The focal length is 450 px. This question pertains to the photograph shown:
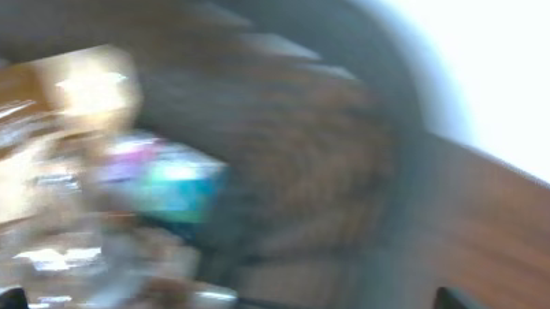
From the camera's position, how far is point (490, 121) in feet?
1.51

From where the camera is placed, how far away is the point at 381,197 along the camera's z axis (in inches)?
8.55

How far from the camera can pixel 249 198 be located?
379 mm

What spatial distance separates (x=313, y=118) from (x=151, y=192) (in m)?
0.16

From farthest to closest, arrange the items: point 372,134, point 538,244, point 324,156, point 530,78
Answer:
point 538,244, point 530,78, point 324,156, point 372,134

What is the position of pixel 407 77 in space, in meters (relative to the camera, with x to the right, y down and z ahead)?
(0.059, -0.035, 0.205)

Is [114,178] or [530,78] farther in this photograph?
[530,78]

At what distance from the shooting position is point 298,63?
0.811ft

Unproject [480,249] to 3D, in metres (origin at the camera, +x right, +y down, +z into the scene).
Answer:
(0.211, 0.098, 0.478)

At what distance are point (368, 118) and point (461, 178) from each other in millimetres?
312

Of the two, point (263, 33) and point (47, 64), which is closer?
point (263, 33)

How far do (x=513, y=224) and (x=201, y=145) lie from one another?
1.147ft

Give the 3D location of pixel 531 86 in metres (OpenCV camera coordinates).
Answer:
(0.216, -0.058, 0.393)

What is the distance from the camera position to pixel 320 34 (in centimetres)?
22.2

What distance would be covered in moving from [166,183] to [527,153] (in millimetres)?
372

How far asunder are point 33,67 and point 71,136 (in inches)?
2.23

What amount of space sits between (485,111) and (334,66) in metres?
0.28

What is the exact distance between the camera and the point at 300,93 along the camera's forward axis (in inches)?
10.41

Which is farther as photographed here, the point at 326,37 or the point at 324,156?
the point at 324,156

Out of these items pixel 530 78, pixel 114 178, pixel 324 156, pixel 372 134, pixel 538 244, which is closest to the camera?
pixel 372 134

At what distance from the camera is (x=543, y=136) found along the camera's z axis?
0.45m

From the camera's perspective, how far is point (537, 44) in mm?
352

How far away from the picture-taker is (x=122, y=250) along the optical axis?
0.34 m
